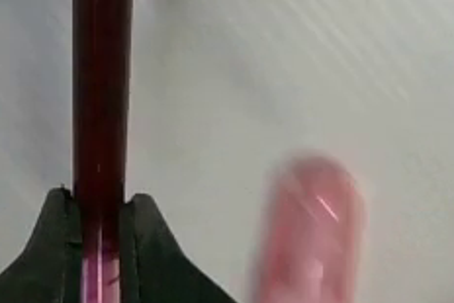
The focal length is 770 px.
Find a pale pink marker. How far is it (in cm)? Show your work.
Pixel: (306, 266)
Edge pixels: (263, 243), (357, 255)
Apparent size = sqrt((357 - 263)^2 + (255 - 243)^2) = 95 px
Real size: about 2.8 cm
Distance = focal length * real size / apparent size = 770 * 2.8 / 95 = 22.7 cm
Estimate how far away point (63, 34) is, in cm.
19.7
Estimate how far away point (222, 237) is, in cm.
22.7
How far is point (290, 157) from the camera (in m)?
0.208
